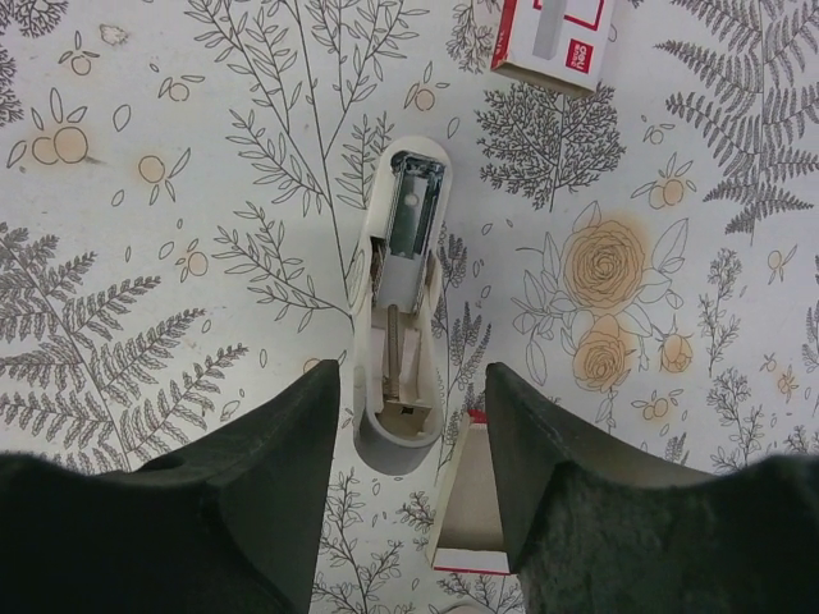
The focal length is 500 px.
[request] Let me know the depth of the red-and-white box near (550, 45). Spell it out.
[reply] eighteen centimetres
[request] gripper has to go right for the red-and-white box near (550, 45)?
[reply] yep
